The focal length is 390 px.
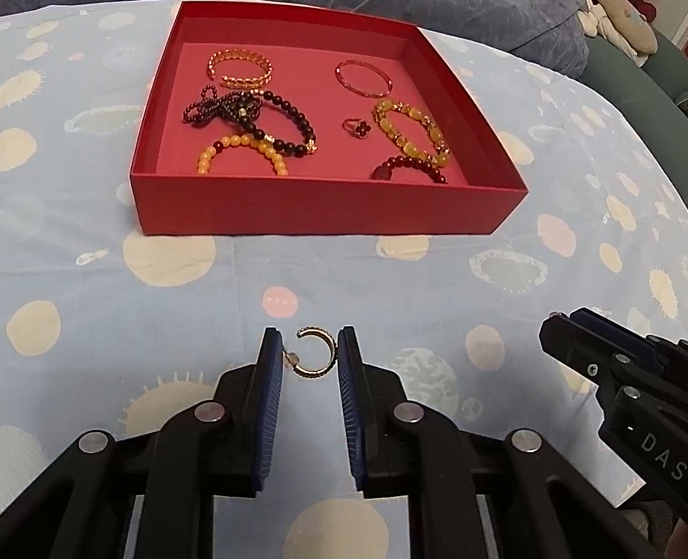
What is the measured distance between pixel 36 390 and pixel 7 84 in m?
0.300

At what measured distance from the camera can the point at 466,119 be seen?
0.936ft

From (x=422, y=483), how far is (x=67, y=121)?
1.039 feet

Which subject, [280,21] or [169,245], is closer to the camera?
[169,245]

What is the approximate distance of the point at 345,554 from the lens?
149mm

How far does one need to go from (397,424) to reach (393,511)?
123 mm

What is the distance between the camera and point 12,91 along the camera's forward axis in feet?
0.727

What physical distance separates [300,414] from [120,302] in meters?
0.109

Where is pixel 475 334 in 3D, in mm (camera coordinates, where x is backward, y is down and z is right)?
(-228, 35, 81)

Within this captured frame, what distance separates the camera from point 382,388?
93mm

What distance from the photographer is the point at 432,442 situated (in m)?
0.070

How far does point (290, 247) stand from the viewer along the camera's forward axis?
223 millimetres

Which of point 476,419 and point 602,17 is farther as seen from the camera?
point 602,17

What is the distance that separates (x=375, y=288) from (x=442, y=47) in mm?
393

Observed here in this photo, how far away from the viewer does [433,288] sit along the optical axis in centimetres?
23.6

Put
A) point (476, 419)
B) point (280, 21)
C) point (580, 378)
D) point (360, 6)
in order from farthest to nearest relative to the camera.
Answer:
point (360, 6) > point (280, 21) > point (580, 378) > point (476, 419)

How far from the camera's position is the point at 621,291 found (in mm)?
290

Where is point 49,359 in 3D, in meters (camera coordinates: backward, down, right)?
(-0.151, 0.045, -0.146)

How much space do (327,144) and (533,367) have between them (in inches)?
8.42

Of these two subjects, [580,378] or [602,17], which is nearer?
[580,378]

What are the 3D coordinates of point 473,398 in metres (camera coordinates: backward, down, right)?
(-0.206, 0.069, 0.075)

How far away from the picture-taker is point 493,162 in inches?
10.29

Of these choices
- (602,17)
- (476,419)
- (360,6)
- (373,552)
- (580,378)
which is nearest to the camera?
(373,552)
